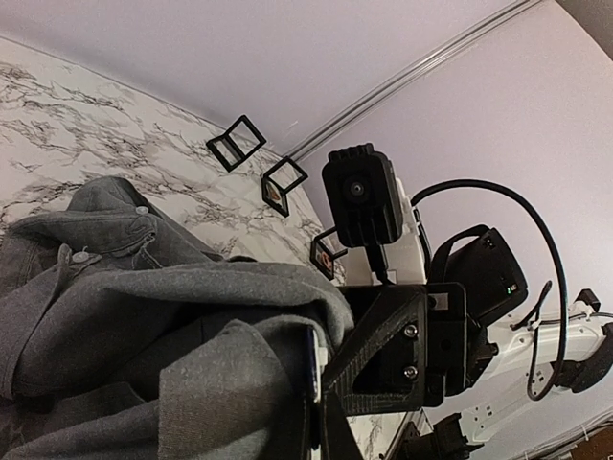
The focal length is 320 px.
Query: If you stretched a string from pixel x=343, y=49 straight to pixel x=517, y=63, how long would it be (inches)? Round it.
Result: 18 in
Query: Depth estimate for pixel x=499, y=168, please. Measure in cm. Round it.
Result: 66 cm
